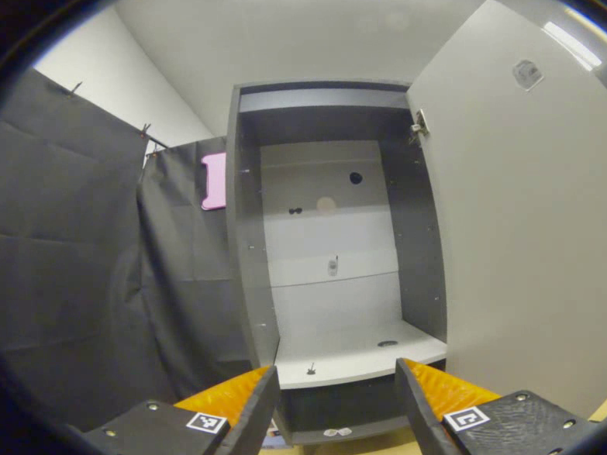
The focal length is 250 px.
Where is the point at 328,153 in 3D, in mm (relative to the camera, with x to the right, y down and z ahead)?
(73, -260, 728)

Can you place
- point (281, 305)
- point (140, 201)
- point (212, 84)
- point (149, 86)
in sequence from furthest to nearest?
point (212, 84), point (149, 86), point (140, 201), point (281, 305)

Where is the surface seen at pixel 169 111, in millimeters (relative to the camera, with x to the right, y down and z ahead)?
(-1199, -1151, 1722)

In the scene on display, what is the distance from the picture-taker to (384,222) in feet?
2.305

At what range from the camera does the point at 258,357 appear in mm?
364

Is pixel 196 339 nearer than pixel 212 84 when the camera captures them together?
Yes

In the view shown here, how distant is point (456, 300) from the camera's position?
0.368 meters

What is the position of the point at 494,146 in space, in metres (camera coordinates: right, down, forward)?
(0.253, -0.129, 0.245)

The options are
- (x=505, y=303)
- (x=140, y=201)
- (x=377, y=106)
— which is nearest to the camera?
(x=505, y=303)

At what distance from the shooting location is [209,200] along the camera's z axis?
1.123 m

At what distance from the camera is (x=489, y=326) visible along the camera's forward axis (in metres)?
0.270

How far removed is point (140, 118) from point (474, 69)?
1880mm

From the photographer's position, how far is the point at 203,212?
1090 mm

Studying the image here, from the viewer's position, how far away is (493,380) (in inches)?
9.01

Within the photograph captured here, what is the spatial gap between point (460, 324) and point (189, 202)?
116.8cm

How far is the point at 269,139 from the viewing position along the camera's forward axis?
0.656 meters

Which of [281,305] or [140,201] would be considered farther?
[140,201]

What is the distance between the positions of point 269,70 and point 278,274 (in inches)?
83.42

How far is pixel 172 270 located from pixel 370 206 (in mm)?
900

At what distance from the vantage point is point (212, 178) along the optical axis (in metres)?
1.144

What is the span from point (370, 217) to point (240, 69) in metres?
2.046

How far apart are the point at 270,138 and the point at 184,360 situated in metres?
1.110

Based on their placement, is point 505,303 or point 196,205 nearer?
point 505,303
